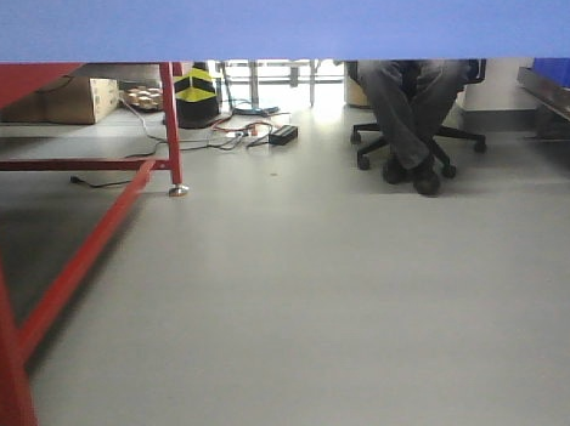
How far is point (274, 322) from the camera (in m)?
1.654
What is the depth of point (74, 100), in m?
3.309
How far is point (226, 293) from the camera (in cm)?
178.7
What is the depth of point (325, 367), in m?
1.465
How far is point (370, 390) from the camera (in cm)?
138.0
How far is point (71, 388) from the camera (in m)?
1.415
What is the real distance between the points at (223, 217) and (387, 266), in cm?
69.3
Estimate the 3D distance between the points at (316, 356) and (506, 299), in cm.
57.9
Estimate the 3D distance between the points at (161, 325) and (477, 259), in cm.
97.5
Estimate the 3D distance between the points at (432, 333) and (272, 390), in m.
0.450
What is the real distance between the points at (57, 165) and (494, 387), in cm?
184.4
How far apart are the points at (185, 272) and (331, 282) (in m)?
0.451
